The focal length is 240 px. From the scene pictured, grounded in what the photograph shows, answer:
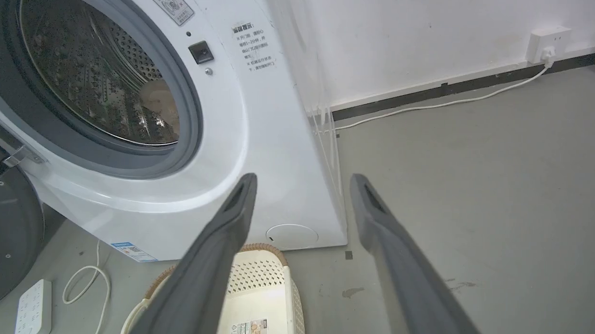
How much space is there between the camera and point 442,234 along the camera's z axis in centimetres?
51.4

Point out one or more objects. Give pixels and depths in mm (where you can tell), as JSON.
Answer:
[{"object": "white cable", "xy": [423, 107]}, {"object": "power strip", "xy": [31, 310]}, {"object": "floor", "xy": [470, 187], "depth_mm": 567}, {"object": "drum", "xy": [86, 58], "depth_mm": 485}, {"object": "skirting", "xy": [470, 82], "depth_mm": 772}]

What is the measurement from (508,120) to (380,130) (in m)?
0.360

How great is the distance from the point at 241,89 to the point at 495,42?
2.757 feet

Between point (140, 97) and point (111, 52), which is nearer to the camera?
point (111, 52)

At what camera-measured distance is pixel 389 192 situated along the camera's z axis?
2.075ft

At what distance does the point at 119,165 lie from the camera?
0.433 m

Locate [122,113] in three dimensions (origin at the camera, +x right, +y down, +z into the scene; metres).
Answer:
(-0.427, -0.132, 0.562)

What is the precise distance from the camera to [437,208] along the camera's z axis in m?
0.561

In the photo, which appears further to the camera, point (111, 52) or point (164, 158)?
point (111, 52)

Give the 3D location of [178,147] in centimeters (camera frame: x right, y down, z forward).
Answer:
(-18.9, -3.2, 36.8)

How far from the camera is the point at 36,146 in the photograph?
15.58 inches

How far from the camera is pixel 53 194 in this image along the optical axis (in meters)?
0.457

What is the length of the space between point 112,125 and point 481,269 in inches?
32.20

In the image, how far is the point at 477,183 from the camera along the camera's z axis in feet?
1.869

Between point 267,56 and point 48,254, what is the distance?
127.8 cm

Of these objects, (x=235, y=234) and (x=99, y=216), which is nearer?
(x=235, y=234)

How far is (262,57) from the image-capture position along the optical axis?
251 millimetres
